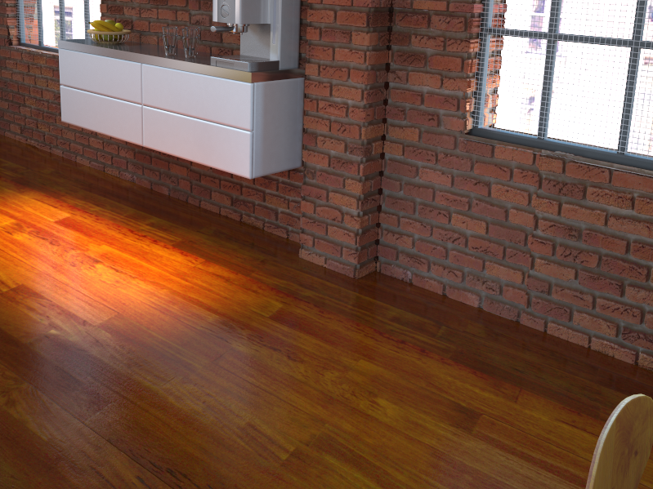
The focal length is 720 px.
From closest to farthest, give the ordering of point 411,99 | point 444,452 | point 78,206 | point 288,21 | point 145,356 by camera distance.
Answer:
point 444,452
point 145,356
point 411,99
point 288,21
point 78,206

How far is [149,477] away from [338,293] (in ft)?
4.11

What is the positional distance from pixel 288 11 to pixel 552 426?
2008mm

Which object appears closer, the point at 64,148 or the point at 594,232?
the point at 594,232

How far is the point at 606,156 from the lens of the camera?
252 centimetres

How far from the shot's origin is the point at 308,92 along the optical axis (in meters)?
3.11

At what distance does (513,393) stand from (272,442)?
2.63 feet

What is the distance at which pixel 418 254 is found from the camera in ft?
10.2

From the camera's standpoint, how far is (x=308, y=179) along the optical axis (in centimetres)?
326

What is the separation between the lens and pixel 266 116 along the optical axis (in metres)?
3.16

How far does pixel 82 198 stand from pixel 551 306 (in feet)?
8.72

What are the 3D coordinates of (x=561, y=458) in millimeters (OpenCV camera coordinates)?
(657, 591, 2091)

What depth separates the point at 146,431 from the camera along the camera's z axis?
7.06 ft

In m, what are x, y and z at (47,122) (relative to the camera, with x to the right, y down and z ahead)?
(-1.95, -0.86, 5.02)

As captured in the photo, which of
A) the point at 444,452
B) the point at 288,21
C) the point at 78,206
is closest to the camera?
the point at 444,452

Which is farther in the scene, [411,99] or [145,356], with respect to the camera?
[411,99]

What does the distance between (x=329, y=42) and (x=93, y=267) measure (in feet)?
4.66

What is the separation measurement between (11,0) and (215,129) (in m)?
2.78

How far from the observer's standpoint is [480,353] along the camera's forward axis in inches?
103

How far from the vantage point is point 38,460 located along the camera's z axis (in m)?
2.02

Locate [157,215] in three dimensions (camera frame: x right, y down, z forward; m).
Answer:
(-0.90, -0.16, 3.88)

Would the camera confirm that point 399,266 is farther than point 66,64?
No

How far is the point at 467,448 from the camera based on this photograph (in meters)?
2.12
